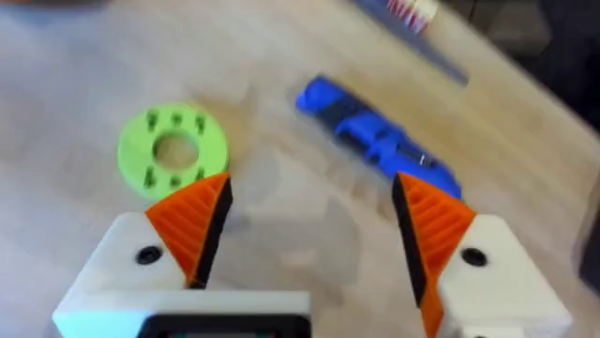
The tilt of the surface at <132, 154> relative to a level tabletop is 7°.
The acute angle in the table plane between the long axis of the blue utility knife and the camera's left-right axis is 33°.
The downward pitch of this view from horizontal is 68°.
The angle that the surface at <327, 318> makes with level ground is 0°.
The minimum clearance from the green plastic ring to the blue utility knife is 8.2 centimetres.
